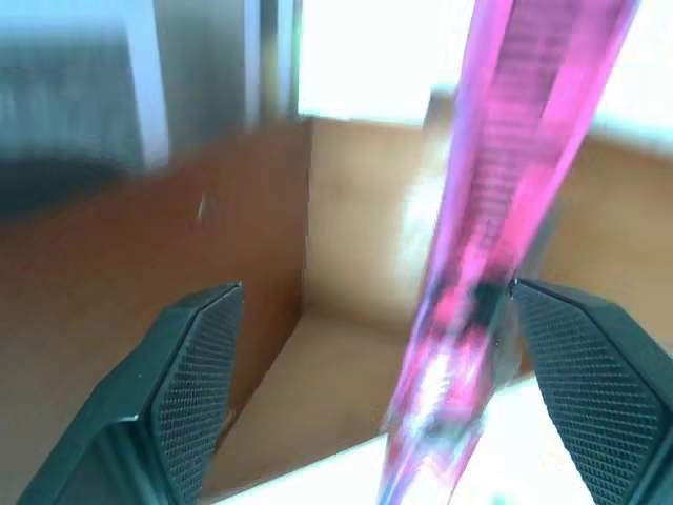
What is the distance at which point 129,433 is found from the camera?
5.9 cm

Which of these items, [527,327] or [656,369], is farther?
[527,327]

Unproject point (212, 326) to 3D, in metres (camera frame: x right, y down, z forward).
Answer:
(-0.025, 0.015, 0.084)

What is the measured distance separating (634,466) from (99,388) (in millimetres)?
86

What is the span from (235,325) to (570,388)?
0.242 feet

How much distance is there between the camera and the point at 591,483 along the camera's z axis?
0.07 m

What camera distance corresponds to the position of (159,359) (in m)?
0.07

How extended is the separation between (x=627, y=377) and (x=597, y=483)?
0.074ft

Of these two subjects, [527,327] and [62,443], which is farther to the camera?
[527,327]

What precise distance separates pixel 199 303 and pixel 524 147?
2.95 inches

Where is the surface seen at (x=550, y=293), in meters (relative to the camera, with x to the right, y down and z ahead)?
(0.046, 0.009, 0.089)

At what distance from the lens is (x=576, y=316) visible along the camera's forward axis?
0.08 metres

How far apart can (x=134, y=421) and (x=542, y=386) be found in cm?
8.3

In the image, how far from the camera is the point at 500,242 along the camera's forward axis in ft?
0.32

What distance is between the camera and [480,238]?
9.9 cm

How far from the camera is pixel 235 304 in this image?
10.0 cm

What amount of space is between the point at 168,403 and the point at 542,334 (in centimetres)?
7.7

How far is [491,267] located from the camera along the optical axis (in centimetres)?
10.1

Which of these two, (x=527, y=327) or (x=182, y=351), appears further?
(x=527, y=327)

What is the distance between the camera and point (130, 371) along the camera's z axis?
0.219 feet

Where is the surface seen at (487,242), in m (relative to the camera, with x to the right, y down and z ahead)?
(0.036, -0.003, 0.099)
